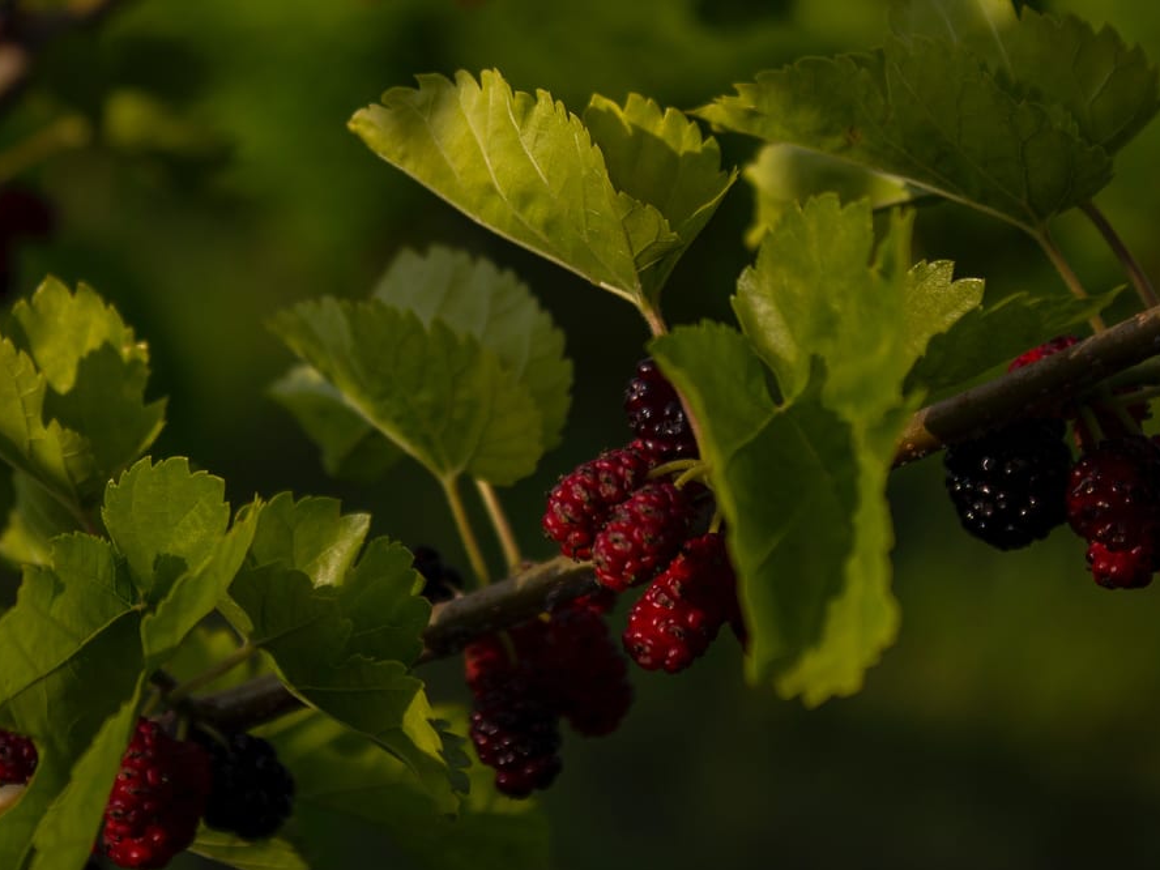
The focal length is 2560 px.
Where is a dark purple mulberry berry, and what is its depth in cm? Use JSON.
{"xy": [248, 788], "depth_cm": 39.4}
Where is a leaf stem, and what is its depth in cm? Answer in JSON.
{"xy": [465, 531], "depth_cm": 42.1}
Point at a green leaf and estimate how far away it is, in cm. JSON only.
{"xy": [809, 436], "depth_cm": 32.3}
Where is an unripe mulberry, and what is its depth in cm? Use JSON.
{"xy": [154, 798], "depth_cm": 37.7}
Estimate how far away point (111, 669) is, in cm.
34.8
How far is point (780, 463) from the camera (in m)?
0.32
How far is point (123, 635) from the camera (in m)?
0.35
